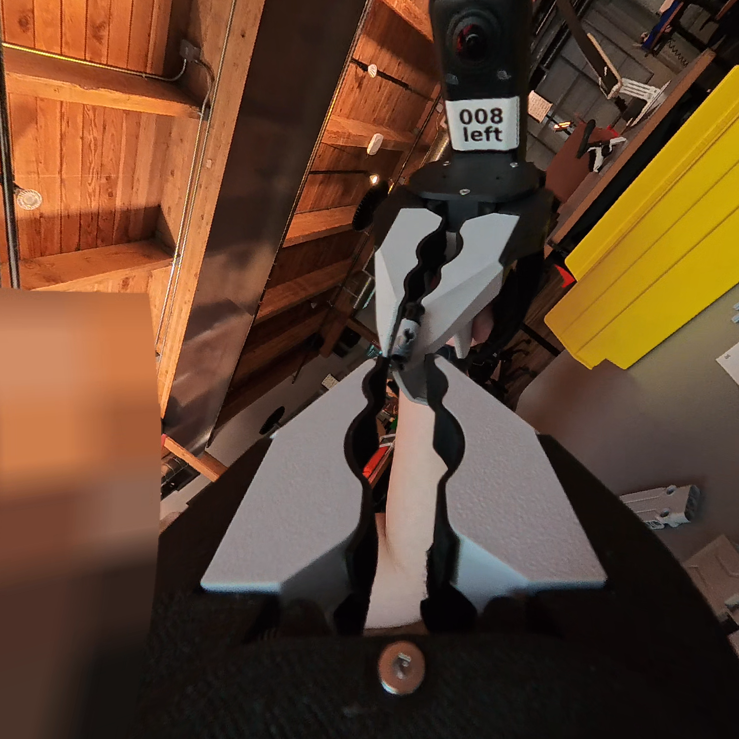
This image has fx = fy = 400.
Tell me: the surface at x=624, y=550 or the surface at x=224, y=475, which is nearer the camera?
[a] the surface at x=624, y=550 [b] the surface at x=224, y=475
a
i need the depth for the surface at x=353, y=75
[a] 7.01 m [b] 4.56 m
b
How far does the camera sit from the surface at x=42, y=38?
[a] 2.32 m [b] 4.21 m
a
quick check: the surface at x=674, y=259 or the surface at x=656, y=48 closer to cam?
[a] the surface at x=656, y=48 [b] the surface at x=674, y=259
b
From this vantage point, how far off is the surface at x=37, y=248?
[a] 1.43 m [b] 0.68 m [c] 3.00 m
c
